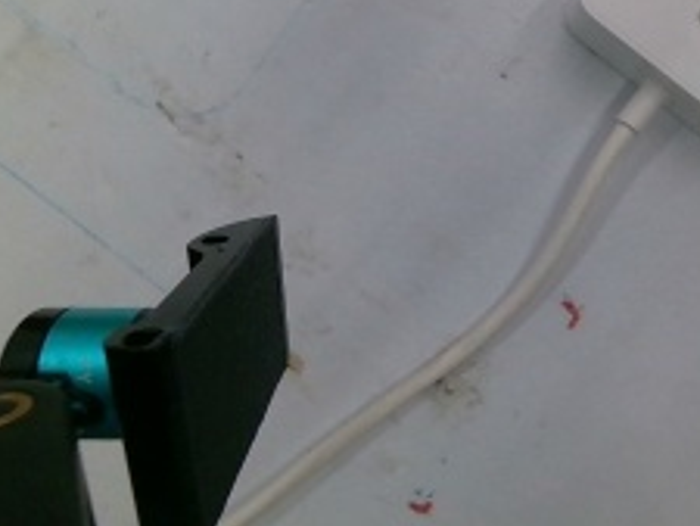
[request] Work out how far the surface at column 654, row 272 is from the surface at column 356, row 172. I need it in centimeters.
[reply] ~12.0 centimeters
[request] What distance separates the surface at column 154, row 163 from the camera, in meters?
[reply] ~0.273 meters
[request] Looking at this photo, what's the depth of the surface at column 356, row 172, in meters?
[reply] ~0.259 meters
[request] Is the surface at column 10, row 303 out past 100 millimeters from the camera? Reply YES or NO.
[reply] YES
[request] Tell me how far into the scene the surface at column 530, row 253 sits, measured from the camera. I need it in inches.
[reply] ~9.8 inches
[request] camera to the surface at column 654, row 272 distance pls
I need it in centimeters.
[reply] ~24.2 centimeters
